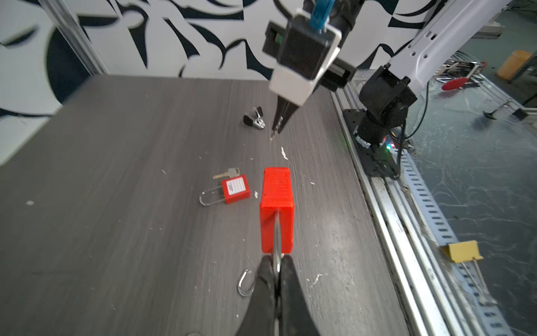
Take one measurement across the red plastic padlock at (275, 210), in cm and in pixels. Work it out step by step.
Actual size ≈ 2.0 cm
Edge pixels: (259, 210), (294, 210)
Size in pixels = 294 - 259 = 35 px
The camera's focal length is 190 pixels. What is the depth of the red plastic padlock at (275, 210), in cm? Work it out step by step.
Distance = focal length * actual size / size in pixels = 190 * 2.0 / 35 = 10.9 cm
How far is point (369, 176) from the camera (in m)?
0.39
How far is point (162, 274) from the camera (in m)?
0.27
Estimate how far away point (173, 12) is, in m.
0.51
